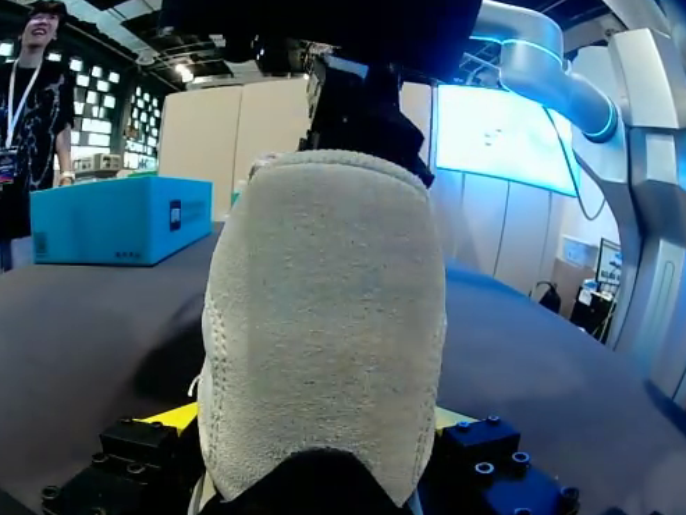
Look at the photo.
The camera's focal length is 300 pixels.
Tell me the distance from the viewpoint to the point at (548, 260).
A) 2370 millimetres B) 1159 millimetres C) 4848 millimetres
A)

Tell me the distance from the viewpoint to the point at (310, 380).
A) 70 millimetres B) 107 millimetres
A)

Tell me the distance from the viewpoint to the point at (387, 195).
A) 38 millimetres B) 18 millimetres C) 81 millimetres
C)

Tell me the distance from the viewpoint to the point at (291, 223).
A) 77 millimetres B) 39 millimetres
A)

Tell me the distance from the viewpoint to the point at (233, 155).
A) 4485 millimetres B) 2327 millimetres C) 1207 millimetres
B)

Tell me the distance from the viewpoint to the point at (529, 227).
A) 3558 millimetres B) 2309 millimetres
B)

